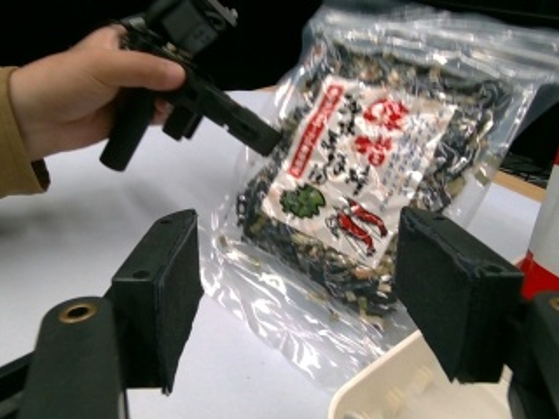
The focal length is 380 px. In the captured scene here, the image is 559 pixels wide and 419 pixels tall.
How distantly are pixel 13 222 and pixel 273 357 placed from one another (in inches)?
11.24

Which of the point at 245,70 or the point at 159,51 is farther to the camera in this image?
the point at 245,70

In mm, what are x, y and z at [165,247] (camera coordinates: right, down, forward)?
(-24, 8, 79)

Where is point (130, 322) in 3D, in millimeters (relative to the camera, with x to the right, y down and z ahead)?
(-27, 20, 68)

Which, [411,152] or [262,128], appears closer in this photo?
[411,152]

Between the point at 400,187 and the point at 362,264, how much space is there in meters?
0.06

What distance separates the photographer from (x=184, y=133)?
0.31 metres

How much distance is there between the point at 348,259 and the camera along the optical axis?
0.892ft

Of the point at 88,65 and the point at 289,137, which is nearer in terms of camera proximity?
the point at 88,65

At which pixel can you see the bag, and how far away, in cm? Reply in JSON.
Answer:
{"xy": [360, 175], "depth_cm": 27.8}

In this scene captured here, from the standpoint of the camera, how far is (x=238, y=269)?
0.31 meters

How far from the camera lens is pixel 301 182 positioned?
11.61 inches

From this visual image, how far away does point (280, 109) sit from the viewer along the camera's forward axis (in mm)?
321

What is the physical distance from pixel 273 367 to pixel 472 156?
19.1cm

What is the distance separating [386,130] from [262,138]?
9.3 cm

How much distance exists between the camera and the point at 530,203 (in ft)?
1.35

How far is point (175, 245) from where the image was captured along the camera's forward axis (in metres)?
0.08

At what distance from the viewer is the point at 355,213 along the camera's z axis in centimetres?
27.5
